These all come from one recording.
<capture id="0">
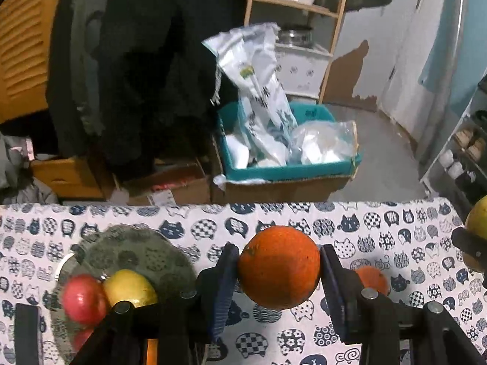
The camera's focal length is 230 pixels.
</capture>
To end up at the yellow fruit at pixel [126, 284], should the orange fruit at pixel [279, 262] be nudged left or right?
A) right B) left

B) left

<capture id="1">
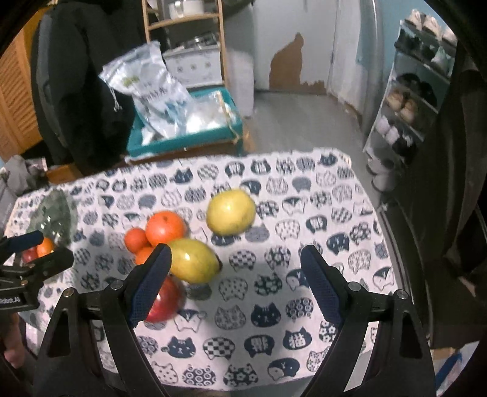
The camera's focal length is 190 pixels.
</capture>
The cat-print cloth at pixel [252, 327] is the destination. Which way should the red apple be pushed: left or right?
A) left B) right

B) right

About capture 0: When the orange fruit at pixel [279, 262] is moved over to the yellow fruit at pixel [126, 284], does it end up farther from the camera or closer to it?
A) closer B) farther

B) farther

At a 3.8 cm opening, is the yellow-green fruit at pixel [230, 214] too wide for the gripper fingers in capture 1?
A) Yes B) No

A) Yes

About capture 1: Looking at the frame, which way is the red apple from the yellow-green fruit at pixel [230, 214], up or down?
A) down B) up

A) down

